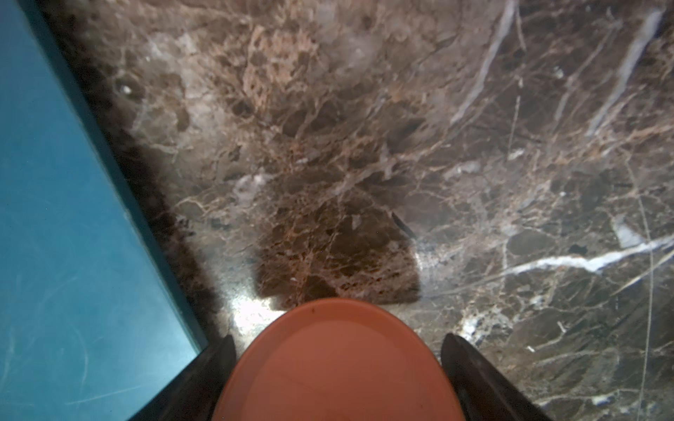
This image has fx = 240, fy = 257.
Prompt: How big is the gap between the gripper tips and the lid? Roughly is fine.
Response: Around 2 centimetres, I'd say.

